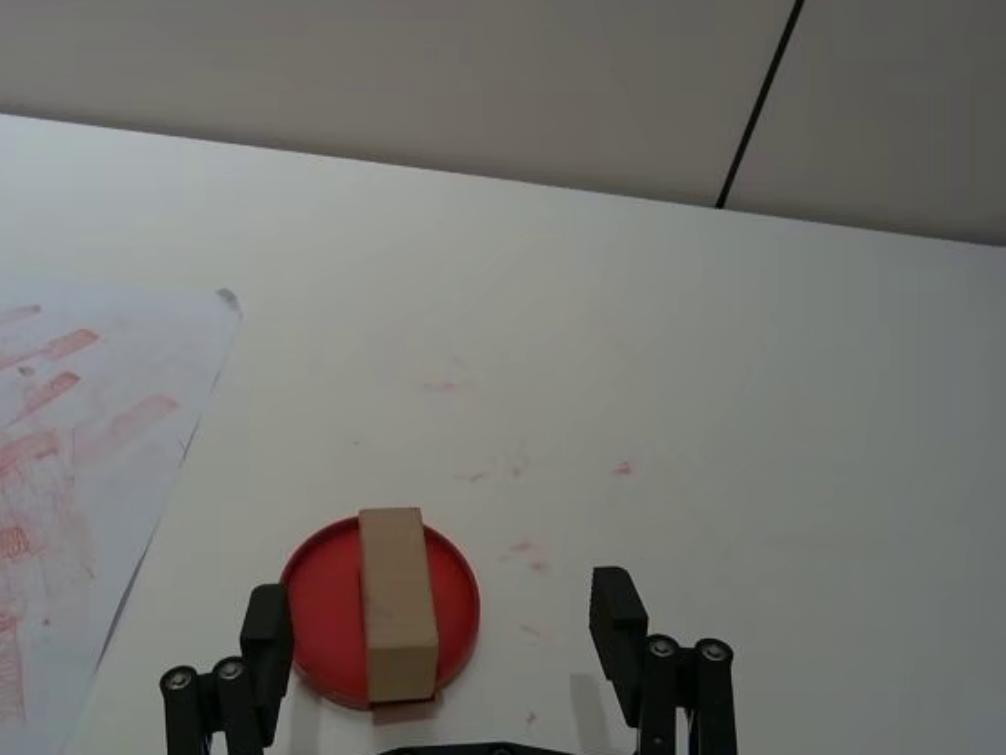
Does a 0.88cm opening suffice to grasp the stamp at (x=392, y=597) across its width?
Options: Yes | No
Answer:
No
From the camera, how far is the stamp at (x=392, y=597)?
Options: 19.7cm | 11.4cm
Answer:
19.7cm
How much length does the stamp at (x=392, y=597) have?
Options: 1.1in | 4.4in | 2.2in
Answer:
2.2in
